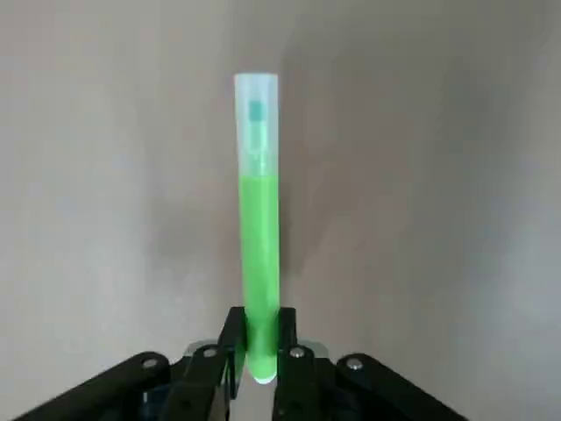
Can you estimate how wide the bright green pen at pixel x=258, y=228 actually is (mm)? approximately 15 mm
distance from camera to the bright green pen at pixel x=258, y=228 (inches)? approximately 5.0 in
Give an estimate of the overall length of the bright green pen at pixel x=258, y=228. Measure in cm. approximately 12.3 cm
